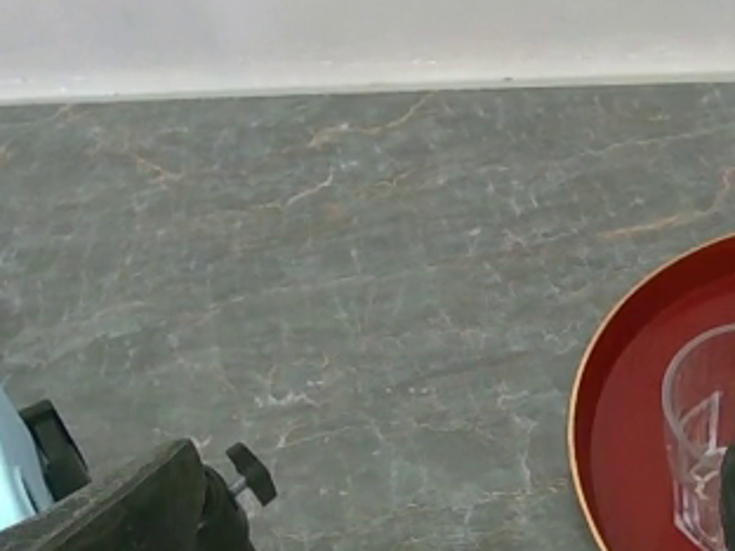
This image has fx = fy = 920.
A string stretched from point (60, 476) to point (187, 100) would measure 536 millimeters.
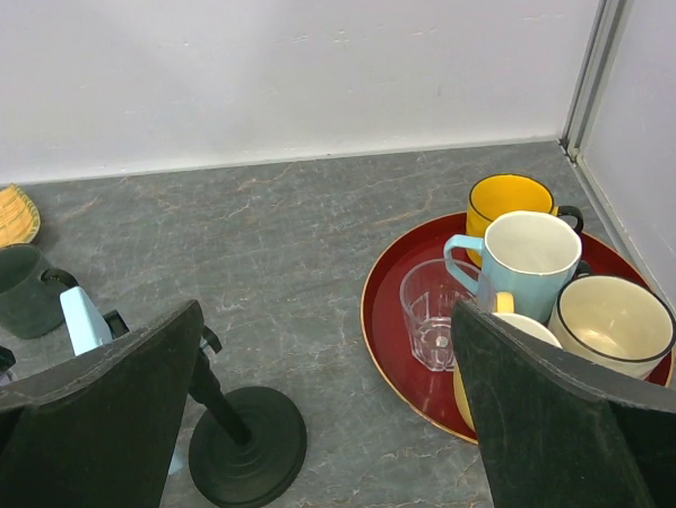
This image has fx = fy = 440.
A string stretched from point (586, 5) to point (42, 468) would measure 746 millimeters.
